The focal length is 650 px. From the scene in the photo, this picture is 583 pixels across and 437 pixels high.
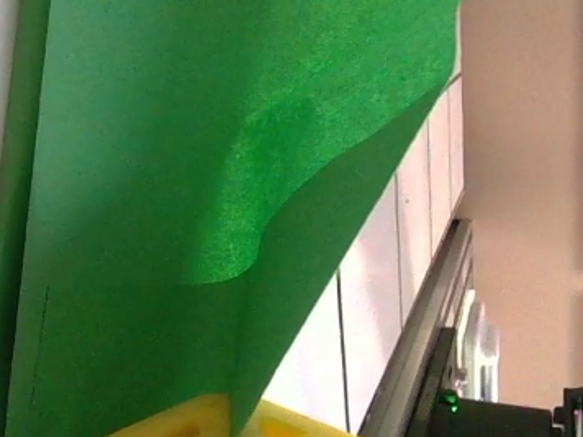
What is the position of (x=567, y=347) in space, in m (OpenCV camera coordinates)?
(0.270, 0.127, 0.679)

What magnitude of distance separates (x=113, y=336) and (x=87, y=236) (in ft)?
0.050

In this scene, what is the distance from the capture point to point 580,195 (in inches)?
24.71

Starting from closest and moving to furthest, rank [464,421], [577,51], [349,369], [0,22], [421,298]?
[0,22], [349,369], [464,421], [421,298], [577,51]

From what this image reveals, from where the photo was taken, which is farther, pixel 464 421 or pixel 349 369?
pixel 464 421

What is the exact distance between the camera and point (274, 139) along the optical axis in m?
0.110

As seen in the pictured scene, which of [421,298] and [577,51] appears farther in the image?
[577,51]

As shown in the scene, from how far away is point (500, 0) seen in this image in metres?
0.590

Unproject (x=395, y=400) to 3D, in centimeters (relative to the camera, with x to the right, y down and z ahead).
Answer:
(4.8, 8.6, 31.8)

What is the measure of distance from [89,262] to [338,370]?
0.491ft

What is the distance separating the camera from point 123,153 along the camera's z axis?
0.092 m

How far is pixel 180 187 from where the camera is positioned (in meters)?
0.100

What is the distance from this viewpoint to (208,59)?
0.103m

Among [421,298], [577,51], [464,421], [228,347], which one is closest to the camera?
[228,347]

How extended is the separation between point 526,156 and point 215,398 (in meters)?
0.592

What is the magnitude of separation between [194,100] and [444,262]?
16.70 inches

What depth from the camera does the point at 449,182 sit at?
0.501 m

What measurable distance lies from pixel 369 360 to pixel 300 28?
0.592ft

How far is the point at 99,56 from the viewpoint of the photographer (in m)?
0.088

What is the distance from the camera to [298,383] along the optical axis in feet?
0.616

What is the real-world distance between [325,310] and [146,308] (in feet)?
0.386

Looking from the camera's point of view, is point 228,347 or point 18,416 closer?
point 18,416

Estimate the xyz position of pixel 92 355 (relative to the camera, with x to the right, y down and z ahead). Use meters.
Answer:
(-0.028, 0.019, 0.089)
